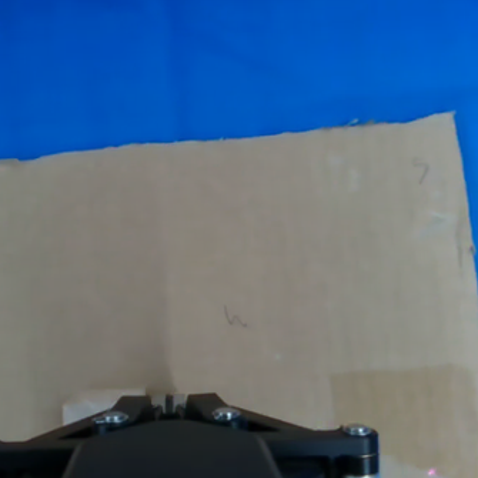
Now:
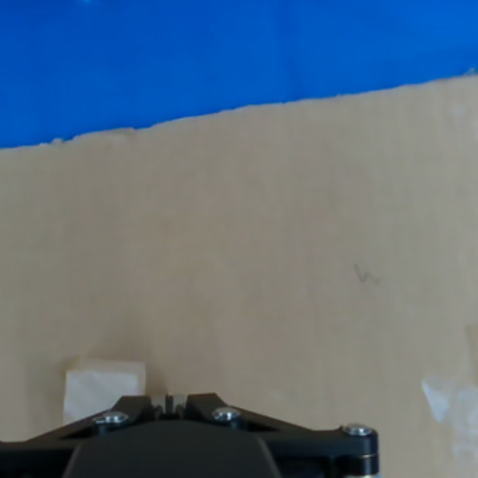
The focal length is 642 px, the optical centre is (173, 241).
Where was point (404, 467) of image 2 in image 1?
out of view
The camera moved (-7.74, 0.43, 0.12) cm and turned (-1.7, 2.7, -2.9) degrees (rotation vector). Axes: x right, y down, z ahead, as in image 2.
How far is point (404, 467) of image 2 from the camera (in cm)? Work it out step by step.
Match in image 1: out of view, so can't triangulate
Estimated depth ~ 28.3 cm
